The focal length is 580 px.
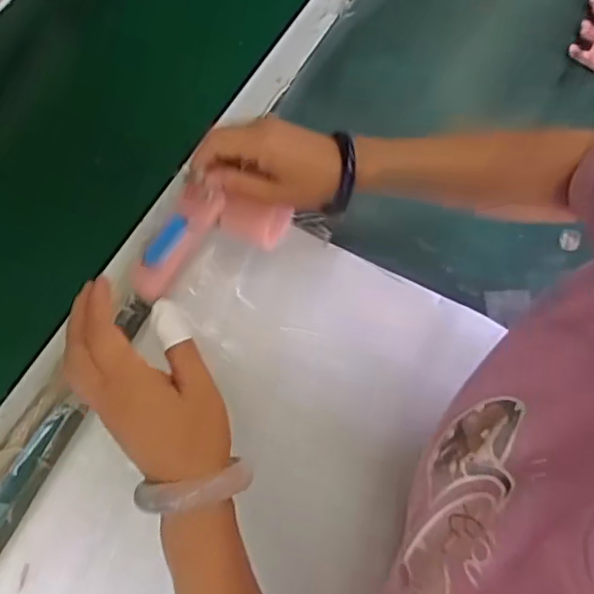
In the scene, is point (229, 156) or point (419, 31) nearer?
point (229, 156)

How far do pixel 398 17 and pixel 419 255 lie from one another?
1.028 ft

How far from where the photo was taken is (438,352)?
589mm

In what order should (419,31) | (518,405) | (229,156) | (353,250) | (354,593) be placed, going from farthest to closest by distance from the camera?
1. (419,31)
2. (353,250)
3. (354,593)
4. (229,156)
5. (518,405)

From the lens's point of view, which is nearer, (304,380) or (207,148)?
(207,148)

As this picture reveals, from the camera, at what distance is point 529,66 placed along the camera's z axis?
2.528ft

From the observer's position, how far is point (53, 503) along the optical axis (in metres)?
0.55

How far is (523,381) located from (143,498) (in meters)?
0.22

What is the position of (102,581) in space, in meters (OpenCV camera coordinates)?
(-0.174, 0.242, 0.550)

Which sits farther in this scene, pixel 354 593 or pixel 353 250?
pixel 353 250

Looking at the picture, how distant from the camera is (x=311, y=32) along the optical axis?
24.81 inches

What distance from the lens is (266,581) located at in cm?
51.5

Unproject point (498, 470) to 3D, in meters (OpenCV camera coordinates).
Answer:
(0.101, 0.083, 0.327)

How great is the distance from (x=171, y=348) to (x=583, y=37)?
61.0 centimetres

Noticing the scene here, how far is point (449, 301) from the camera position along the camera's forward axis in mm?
593

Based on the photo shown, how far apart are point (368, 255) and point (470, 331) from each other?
119 millimetres

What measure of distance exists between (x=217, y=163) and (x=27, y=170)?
0.43m

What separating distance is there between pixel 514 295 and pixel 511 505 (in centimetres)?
35.9

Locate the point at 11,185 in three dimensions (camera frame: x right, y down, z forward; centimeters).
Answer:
(-36.3, -14.2, 68.8)

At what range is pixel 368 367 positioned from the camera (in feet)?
1.92

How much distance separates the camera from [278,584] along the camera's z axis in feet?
1.69

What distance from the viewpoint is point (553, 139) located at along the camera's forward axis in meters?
0.46

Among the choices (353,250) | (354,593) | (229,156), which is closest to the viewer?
(229,156)
